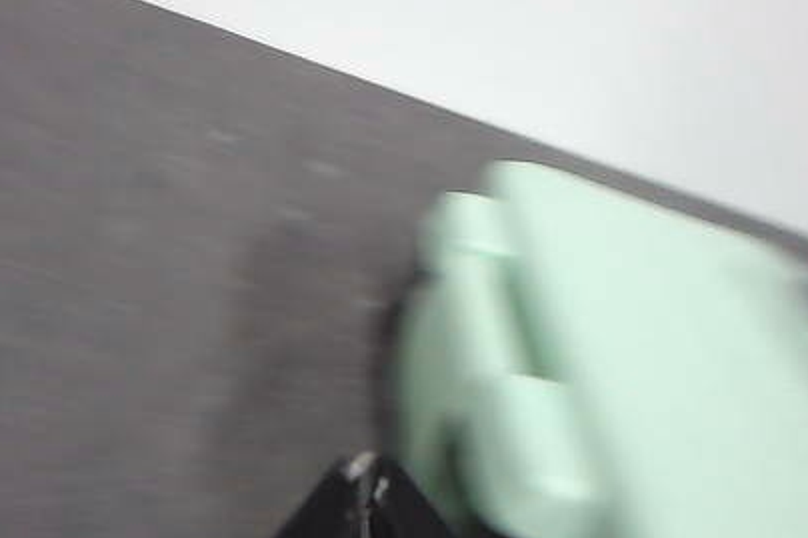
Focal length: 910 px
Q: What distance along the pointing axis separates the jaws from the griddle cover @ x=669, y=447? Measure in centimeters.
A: about 11.5cm
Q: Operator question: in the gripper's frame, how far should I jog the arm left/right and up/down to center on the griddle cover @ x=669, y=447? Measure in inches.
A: right 3.3in and down 2.5in
